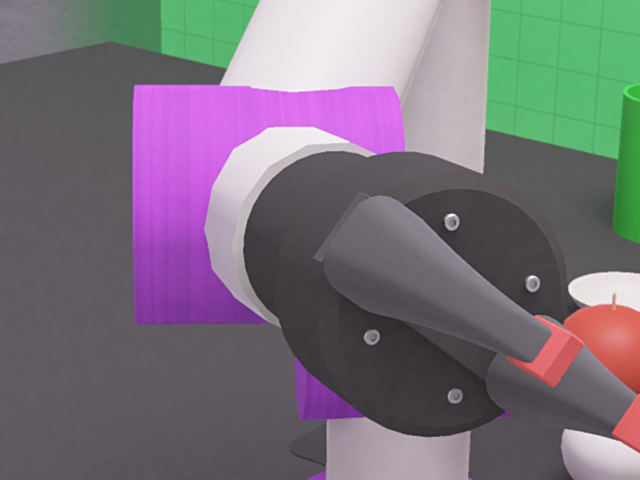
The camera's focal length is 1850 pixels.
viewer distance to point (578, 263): 139 cm
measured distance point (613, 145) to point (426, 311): 131 cm
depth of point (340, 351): 54 cm
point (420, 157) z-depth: 57 cm
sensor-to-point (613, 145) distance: 177 cm
